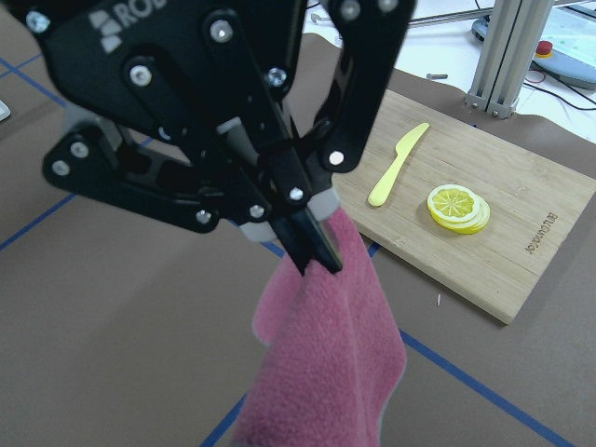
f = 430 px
farther item, pixel (330, 114) vs pixel (97, 204) ... pixel (97, 204)
